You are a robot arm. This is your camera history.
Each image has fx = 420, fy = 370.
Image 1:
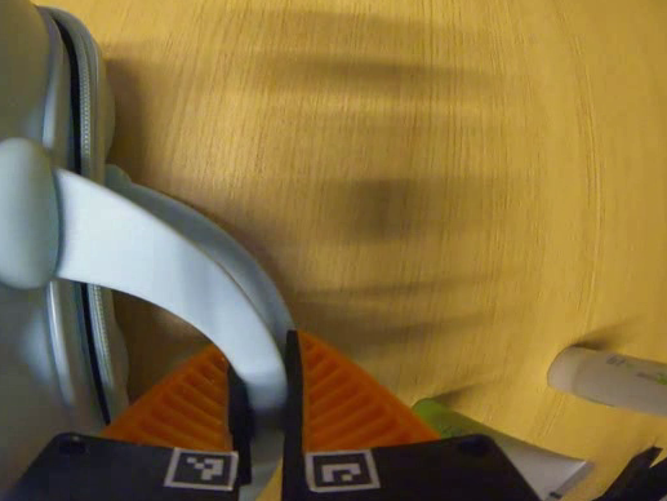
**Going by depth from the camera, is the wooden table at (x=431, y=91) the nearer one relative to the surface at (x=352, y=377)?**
no

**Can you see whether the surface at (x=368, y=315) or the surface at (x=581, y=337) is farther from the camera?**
surface at (x=581, y=337)

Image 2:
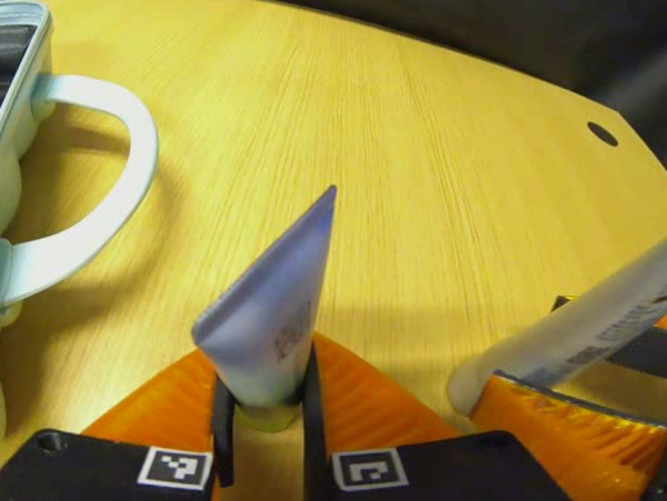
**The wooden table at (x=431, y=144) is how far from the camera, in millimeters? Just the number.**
329

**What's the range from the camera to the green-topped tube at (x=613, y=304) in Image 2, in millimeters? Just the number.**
103

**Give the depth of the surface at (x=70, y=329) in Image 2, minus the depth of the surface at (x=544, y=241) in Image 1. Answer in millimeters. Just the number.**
-87

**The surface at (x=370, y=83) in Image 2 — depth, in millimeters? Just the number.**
371

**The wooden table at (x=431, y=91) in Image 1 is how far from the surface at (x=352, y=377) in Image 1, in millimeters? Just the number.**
187

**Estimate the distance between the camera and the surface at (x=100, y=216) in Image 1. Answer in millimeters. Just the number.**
93

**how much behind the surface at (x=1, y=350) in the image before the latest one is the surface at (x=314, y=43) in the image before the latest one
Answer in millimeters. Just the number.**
120

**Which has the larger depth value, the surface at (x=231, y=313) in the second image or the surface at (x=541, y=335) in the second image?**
surface at (x=541, y=335) in the second image

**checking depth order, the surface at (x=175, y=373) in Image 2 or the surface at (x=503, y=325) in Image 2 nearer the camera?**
surface at (x=175, y=373) in Image 2

